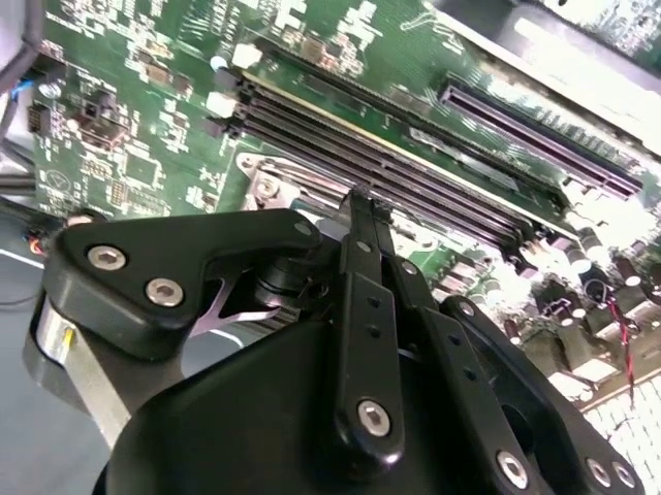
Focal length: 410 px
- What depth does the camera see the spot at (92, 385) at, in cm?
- The camera is separated from the spot at (92, 385) by 6.9 centimeters.
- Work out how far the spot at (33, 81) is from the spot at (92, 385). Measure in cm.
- The estimated distance from the spot at (92, 385) to the spot at (33, 81) is 14.4 centimeters.
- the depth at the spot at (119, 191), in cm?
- The distance between the lens and the spot at (119, 191) is 20.5 centimeters.
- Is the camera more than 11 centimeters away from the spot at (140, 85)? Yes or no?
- Yes.
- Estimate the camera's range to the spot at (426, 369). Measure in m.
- Along the camera's viewing axis, the spot at (426, 369) is 0.087 meters out.
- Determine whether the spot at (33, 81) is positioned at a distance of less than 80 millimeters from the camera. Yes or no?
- No.
